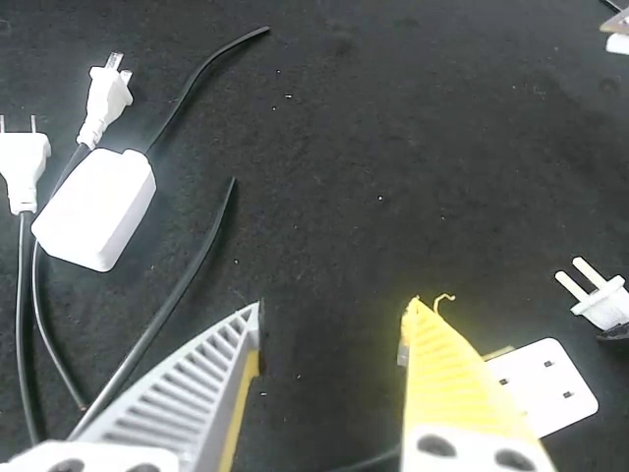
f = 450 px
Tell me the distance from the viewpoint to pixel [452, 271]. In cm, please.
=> approximately 20.7 cm
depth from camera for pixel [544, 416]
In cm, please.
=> approximately 16.2 cm
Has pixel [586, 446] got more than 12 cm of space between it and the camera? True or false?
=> true
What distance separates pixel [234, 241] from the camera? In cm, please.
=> approximately 20.3 cm
